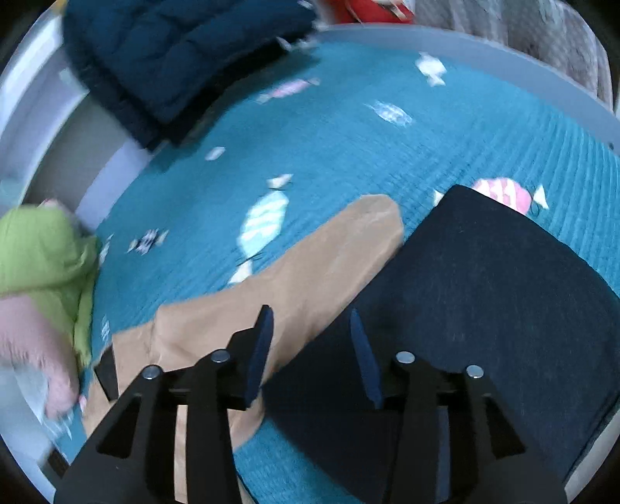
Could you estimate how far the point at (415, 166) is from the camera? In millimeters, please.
Its depth is about 294 mm.
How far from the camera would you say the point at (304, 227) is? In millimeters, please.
That's 315 mm.
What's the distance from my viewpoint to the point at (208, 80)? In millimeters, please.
The depth is 432 mm.
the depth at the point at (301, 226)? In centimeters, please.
32 cm.
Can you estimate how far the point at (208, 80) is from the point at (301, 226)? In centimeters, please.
Looks like 46 cm.
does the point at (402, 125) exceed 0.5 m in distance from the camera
no
